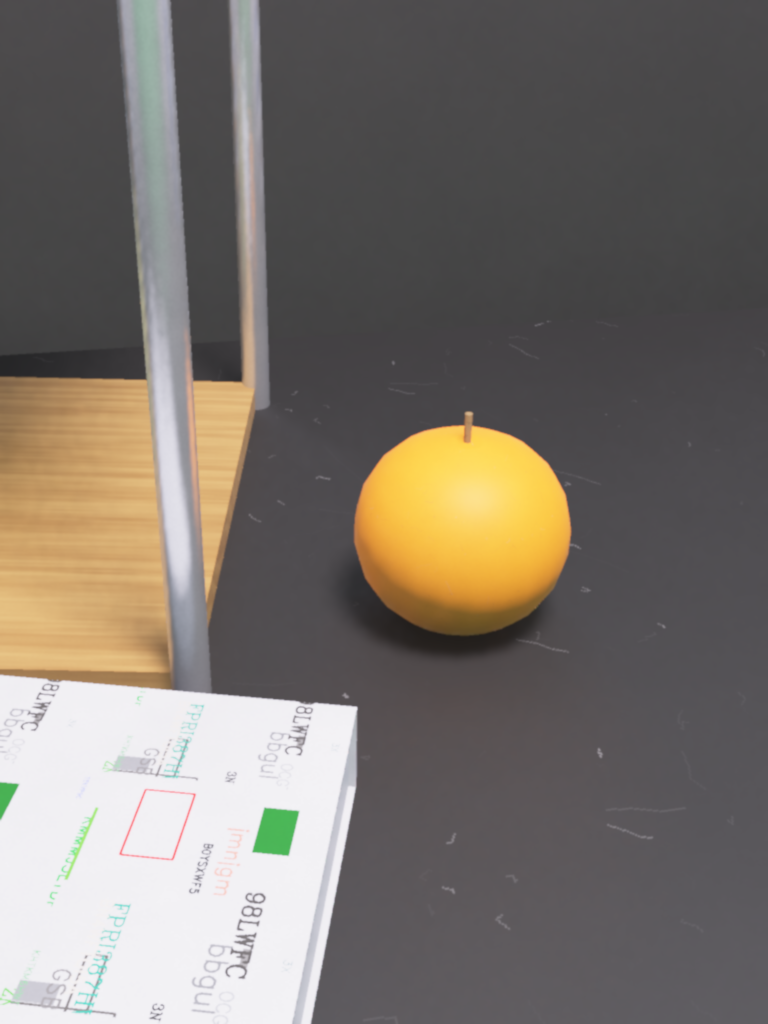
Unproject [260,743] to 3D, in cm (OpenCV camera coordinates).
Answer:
(-3.3, 6.3, 34.5)

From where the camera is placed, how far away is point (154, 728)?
0.350m

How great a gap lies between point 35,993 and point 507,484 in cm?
20.7

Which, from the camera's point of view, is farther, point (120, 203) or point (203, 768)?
point (120, 203)

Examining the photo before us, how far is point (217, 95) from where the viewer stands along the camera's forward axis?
82.7 cm

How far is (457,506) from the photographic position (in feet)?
1.316

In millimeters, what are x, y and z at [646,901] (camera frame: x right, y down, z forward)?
(70, 103, 339)

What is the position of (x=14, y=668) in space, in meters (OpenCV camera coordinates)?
(-0.116, 0.049, 0.402)

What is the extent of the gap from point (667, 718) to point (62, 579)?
0.690ft

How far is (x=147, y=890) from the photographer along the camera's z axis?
0.984 ft

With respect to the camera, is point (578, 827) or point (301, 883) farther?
point (578, 827)

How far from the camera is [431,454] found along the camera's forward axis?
16.31 inches

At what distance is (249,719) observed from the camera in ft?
1.161

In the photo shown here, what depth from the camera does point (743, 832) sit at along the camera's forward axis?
1.188 feet

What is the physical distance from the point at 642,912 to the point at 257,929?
107 millimetres

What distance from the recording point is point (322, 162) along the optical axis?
0.864m

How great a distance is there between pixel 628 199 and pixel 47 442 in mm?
540

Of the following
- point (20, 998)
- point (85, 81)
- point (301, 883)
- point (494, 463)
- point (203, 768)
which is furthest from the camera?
point (85, 81)

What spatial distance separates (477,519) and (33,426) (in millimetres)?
234

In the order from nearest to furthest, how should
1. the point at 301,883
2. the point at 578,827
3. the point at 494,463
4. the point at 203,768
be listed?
the point at 301,883, the point at 203,768, the point at 578,827, the point at 494,463

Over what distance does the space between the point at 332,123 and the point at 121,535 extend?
0.469 m

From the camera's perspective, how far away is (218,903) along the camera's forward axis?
0.974ft
